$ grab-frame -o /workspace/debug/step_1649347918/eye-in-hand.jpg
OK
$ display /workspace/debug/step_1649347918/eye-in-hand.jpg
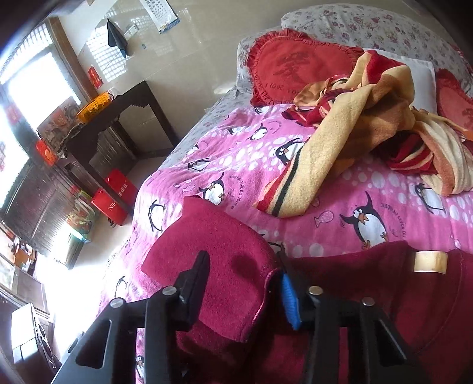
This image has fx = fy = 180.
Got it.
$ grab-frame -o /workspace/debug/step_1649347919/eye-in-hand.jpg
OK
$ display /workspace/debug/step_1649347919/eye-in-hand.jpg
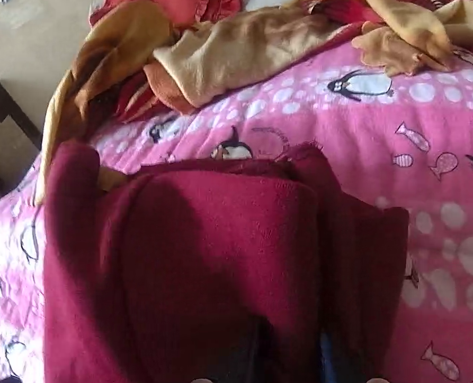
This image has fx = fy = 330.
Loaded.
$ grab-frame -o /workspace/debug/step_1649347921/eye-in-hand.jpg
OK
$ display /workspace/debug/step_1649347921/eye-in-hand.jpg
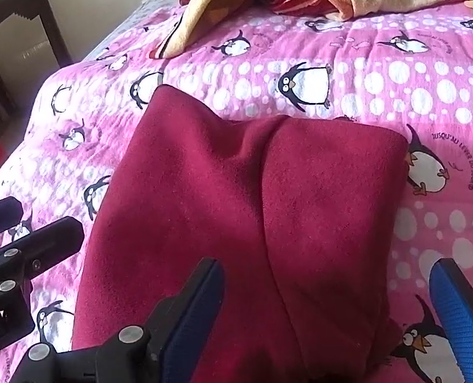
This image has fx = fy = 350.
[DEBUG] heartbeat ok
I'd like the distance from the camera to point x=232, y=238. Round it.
Somewhere near 7 inches.
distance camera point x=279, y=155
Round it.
8 inches, roughly.
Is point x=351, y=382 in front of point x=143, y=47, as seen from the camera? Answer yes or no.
Yes.
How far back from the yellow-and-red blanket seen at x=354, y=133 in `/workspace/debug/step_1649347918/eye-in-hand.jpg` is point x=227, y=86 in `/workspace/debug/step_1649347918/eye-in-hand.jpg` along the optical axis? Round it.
Looks like 34 inches.
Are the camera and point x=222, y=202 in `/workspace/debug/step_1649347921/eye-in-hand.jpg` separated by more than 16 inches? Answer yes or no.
No.
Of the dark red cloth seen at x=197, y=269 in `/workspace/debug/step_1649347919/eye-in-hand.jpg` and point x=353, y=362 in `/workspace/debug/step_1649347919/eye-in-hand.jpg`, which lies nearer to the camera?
That's point x=353, y=362 in `/workspace/debug/step_1649347919/eye-in-hand.jpg`.
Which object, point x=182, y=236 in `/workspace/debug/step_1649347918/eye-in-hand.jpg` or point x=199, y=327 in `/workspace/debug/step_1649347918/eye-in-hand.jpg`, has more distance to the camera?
Point x=182, y=236 in `/workspace/debug/step_1649347918/eye-in-hand.jpg`, I'd say.
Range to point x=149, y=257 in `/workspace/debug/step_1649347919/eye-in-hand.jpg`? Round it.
The depth is 5 inches.
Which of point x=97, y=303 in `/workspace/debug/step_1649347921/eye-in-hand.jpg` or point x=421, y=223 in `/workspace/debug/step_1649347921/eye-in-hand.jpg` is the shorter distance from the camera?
point x=97, y=303 in `/workspace/debug/step_1649347921/eye-in-hand.jpg`
